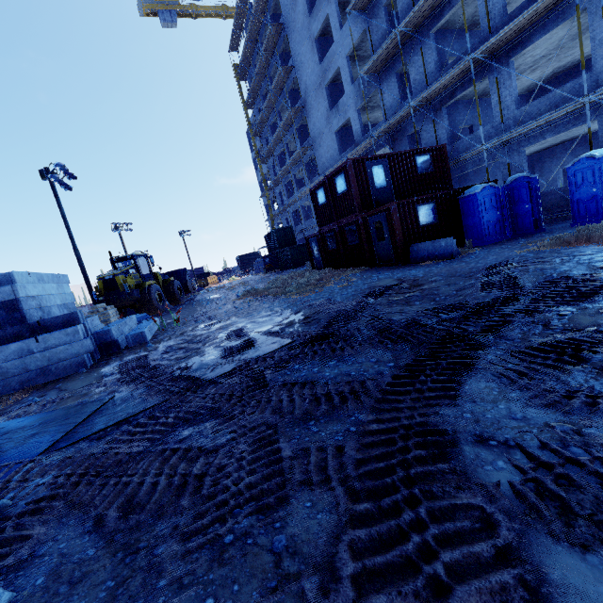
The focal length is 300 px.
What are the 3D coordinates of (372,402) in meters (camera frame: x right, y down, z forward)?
(0.67, 0.96, 2.85)

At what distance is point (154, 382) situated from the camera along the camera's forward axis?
17.0 feet

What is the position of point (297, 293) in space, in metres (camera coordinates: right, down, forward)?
(-0.17, -0.32, 11.99)

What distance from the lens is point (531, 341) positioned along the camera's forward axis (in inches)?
139

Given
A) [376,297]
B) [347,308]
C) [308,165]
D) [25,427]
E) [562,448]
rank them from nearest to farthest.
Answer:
[562,448], [25,427], [347,308], [376,297], [308,165]

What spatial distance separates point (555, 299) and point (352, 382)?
3449mm

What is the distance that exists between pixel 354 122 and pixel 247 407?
27.6 meters

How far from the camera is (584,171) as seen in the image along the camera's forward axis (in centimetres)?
1048

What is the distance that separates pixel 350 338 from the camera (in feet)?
17.6

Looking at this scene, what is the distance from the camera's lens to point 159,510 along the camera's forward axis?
7.50 ft

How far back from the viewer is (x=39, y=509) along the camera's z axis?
2.52 metres

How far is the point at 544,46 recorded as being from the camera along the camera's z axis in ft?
47.7

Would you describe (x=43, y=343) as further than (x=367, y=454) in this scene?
Yes

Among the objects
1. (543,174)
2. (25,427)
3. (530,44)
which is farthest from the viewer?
(543,174)

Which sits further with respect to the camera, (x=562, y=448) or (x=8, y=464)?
(x=8, y=464)

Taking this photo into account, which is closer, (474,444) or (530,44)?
(474,444)

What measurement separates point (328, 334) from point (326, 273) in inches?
391

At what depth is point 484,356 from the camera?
3.32 meters

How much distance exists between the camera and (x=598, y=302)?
398 cm

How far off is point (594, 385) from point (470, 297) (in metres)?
3.48

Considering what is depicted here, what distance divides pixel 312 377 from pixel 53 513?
2.81 m

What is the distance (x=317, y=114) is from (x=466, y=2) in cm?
1594

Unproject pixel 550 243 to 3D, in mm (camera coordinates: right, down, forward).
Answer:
(6903, -1605, 8352)
